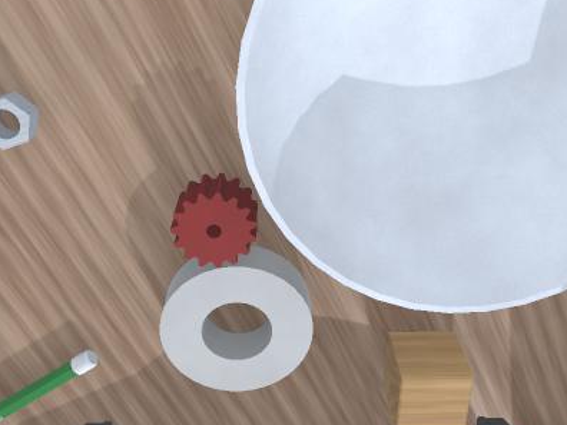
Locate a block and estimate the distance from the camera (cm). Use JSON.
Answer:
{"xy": [427, 382], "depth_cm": 27.6}

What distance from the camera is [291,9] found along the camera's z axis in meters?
0.208

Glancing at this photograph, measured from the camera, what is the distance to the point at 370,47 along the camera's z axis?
234 millimetres

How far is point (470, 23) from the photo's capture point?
230 mm

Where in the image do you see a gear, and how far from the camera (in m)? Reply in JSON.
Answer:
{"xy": [211, 211], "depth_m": 0.248}

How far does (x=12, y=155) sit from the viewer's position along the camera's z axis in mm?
257

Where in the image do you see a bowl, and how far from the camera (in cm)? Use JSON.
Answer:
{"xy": [490, 62], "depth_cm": 23.8}

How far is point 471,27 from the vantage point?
0.231 m

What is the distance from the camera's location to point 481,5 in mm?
227

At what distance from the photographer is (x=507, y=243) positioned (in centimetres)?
25.9

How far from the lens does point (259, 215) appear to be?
27.3 centimetres

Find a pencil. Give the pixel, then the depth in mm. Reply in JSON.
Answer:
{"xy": [23, 398], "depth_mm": 307}
